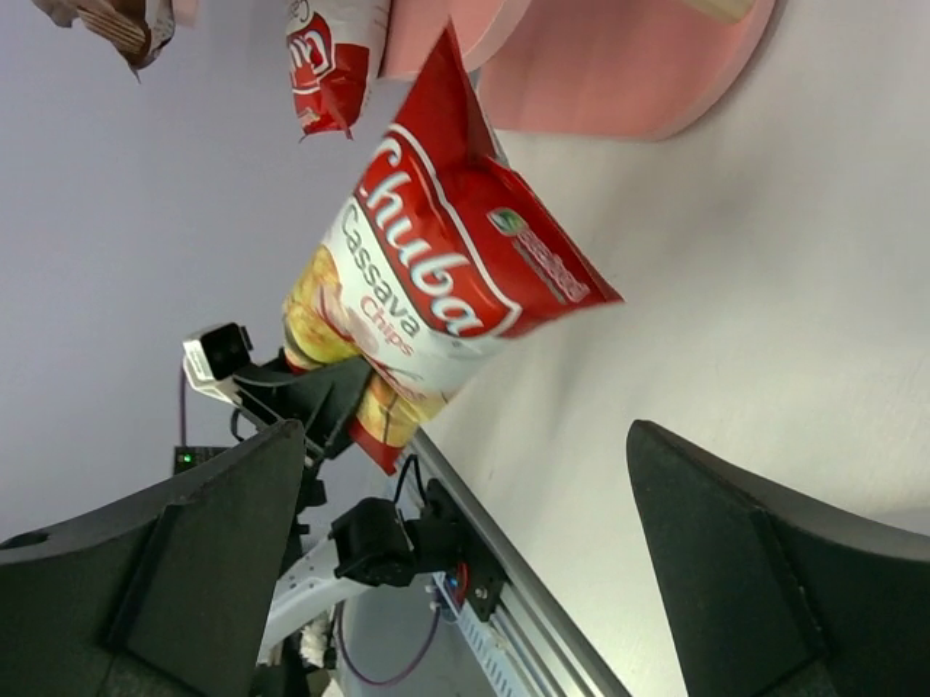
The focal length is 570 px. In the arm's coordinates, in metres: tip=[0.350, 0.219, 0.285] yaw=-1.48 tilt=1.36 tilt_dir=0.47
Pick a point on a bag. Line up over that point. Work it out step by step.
Bag: at (436, 276)
Spot straight below the gripper: right of the image
Gap right in the image ≈ -0.117 m
Gap up in the image ≈ 0.097 m
Image right, in the arm's axes = (cos(yaw), sin(yaw)) = (cos(-1.48), sin(-1.48)) = (0.091, -0.996)
Image up, in the arm's axes = (-sin(yaw), cos(yaw)) = (0.996, 0.091)
Move = gap right × image right + gap up × image up = -0.117 × (0.091, -0.996) + 0.097 × (0.996, 0.091) = (0.086, 0.125) m
Goal = tip + move = (0.350, 0.219) + (0.086, 0.125) = (0.436, 0.344) m
Length of the move = √(0.086² + 0.125²) = 0.152 m
Already lined up (within 0.02 m)? 0.152 ≥ 0.02, so no
